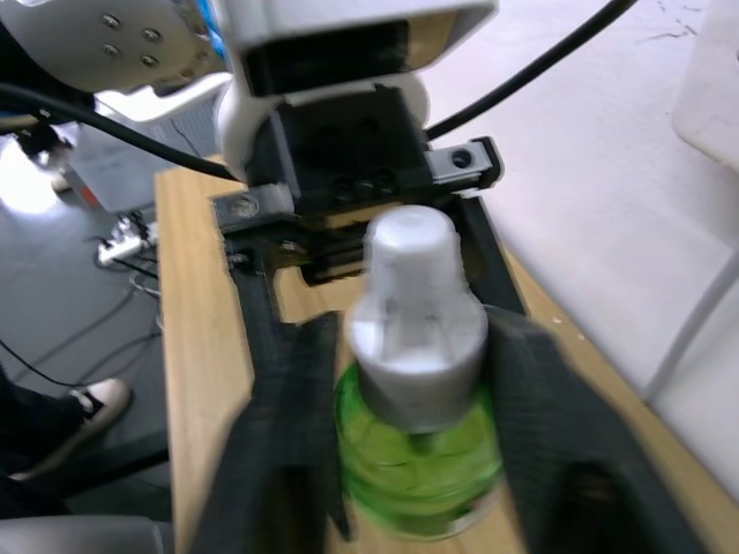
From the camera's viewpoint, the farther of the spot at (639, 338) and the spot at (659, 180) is the spot at (639, 338).
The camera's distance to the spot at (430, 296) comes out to 7.7 centimetres.
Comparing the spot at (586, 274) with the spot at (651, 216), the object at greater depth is the spot at (586, 274).
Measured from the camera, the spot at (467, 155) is 13.1 centimetres away.
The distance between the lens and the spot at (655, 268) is 25.2 centimetres.
